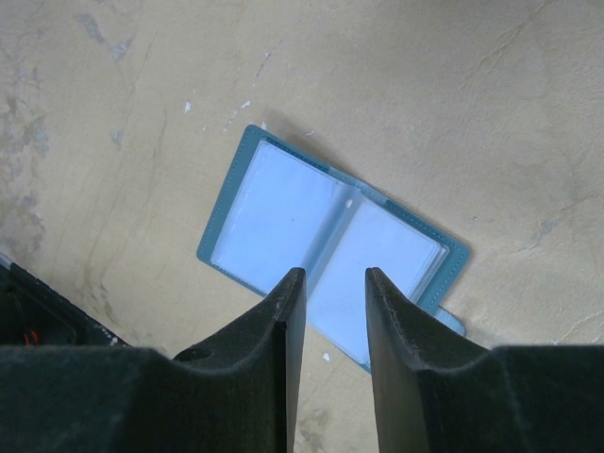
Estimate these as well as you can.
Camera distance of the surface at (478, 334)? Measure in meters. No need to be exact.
Roughly 0.23 meters.
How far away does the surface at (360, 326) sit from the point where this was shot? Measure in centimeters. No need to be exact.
I'd estimate 26 centimeters.
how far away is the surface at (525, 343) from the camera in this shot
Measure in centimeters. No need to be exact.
The depth is 22 centimeters.
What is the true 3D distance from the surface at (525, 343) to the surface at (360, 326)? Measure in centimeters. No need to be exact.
Around 10 centimeters.
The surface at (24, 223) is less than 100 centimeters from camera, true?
Yes.
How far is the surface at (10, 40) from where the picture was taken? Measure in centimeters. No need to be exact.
It's roughly 42 centimeters from the lens.
